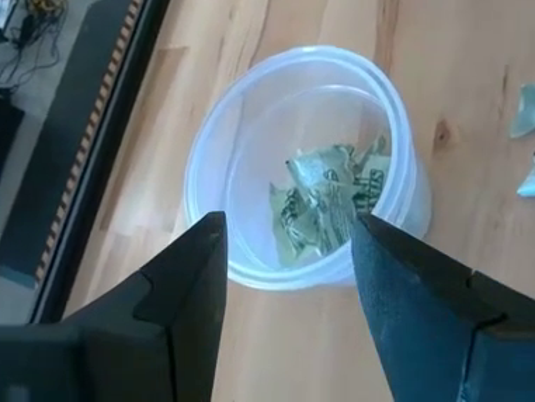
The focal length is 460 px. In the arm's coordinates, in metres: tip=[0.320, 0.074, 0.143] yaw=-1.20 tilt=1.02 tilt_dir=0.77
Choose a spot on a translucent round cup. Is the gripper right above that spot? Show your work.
Translucent round cup: at (312, 100)
Going straight down, the gripper lands at: (434, 328)
Gap right in the picture ≈ -0.021 m
Gap up in the picture ≈ 0.097 m
Picture right, in the arm's axes = (cos(yaw), sin(yaw)) = (cos(-1.20), sin(-1.20)) = (0.362, -0.932)
Picture up, in the arm's axes = (-sin(yaw), cos(yaw)) = (0.932, 0.362)
Move = gap right · picture right + gap up · picture up = -0.021 · (0.362, -0.932) + 0.097 · (0.932, 0.362) = (0.083, 0.055) m
Target = tip + move = (0.320, 0.074) + (0.083, 0.055) = (0.403, 0.129) m
Distance to move = √(0.083² + 0.055²) = 0.100 m
Lined up (within 0.02 m)? 0.100 ≥ 0.02, so no
